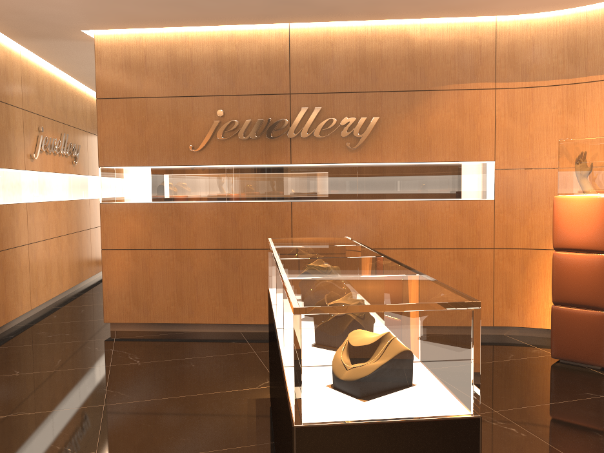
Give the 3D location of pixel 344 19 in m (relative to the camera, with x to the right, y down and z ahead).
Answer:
(0.44, -2.12, 5.85)

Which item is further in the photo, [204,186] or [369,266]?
[204,186]

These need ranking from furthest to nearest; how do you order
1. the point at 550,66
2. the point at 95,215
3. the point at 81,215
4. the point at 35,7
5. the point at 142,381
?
the point at 95,215 > the point at 81,215 > the point at 550,66 > the point at 35,7 > the point at 142,381

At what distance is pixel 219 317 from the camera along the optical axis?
6344 mm

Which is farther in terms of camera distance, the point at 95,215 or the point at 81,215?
the point at 95,215

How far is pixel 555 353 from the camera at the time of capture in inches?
201

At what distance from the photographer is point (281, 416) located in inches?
99.8

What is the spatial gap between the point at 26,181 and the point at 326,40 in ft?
13.4

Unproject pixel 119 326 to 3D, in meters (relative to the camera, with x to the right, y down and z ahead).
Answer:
(-2.07, 1.14, 6.52)

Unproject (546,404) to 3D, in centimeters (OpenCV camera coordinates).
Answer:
(178, 130, 415)

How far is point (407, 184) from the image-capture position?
606cm

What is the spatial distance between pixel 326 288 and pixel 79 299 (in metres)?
7.26

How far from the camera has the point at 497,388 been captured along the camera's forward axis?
4500 millimetres

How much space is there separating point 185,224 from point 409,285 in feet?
14.8

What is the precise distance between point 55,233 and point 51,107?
1785mm

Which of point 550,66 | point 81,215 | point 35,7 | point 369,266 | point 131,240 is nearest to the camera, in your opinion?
point 369,266

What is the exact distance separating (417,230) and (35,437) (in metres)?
3.99

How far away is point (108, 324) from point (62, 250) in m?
2.18

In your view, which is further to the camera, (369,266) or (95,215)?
(95,215)

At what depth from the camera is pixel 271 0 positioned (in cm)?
523

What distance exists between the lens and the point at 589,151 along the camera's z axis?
4850 millimetres

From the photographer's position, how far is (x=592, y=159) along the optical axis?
4835 millimetres

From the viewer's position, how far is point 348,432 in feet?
5.89
